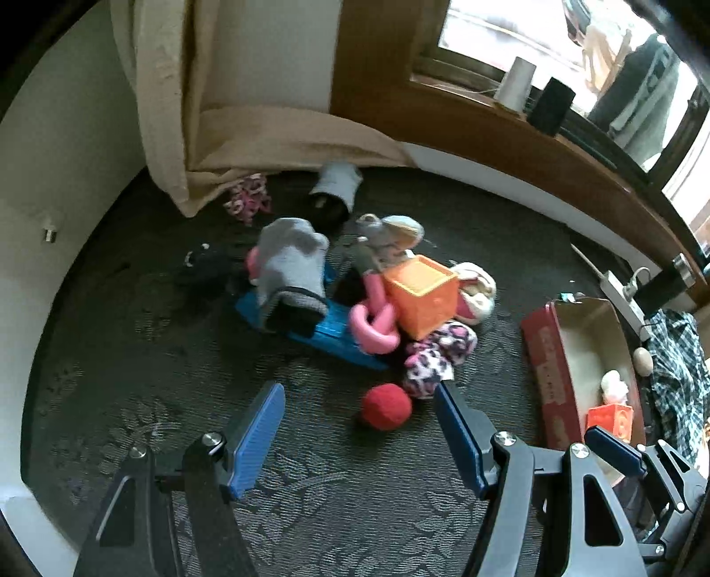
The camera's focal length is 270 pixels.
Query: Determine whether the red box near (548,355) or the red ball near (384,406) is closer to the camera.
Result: The red ball.
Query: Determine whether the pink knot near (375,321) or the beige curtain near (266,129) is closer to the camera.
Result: The pink knot.
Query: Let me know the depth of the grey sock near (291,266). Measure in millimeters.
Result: 211 mm.
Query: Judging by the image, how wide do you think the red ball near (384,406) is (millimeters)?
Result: 41 mm.
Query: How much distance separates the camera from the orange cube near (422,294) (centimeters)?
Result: 22.3 cm.
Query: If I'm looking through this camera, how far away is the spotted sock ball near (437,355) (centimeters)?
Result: 23.2 cm.
